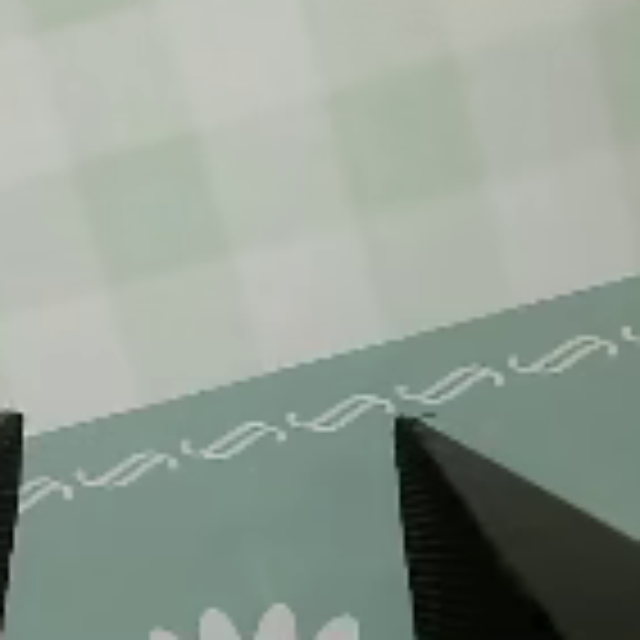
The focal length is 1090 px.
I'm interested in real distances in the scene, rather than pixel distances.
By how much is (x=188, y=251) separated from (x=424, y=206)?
0.073 metres

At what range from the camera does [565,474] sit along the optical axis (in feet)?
1.151

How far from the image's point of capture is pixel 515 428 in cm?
34.7

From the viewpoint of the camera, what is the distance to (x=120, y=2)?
31.5 centimetres

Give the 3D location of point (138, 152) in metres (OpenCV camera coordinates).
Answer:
(-0.055, -0.051, 0.324)

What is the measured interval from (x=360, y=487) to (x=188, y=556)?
60 millimetres

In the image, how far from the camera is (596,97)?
327 millimetres

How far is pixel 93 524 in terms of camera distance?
34.8cm

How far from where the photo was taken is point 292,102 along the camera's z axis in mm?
323

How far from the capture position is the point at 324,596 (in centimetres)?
35.6

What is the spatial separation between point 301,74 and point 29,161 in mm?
86

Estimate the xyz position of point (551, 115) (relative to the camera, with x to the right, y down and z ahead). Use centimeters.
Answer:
(6.8, -6.0, 32.8)

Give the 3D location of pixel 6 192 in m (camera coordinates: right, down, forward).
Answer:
(-0.095, -0.039, 0.325)

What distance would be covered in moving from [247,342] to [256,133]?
0.211 ft

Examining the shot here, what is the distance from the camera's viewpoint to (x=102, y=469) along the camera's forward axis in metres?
0.345

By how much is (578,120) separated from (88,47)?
0.481ft

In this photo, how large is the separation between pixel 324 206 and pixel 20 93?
0.321 feet

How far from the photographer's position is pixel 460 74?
0.324 meters
